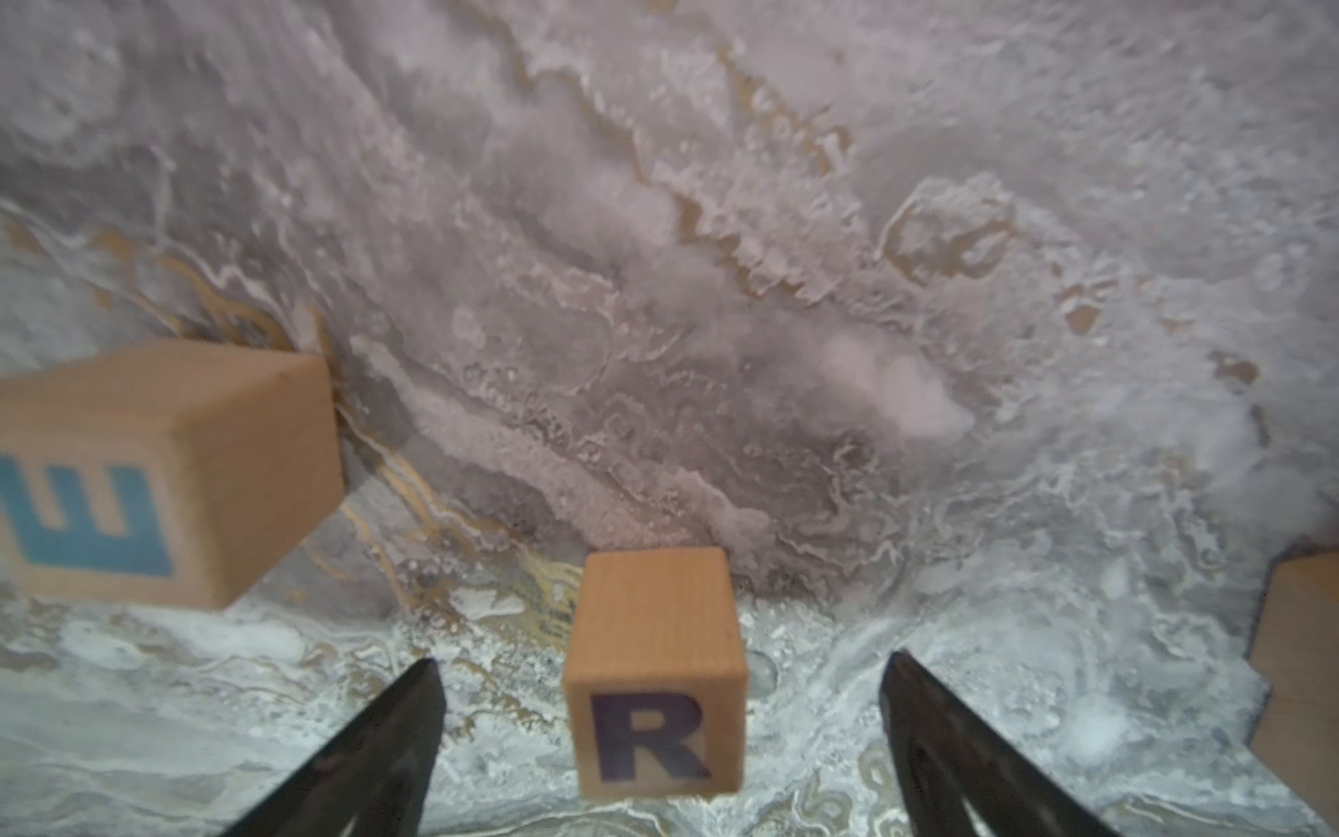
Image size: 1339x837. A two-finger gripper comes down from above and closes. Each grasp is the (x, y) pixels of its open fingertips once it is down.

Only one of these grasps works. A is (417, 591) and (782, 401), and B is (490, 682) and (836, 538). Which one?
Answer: B

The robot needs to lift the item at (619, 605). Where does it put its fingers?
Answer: [[534, 634], [781, 626]]

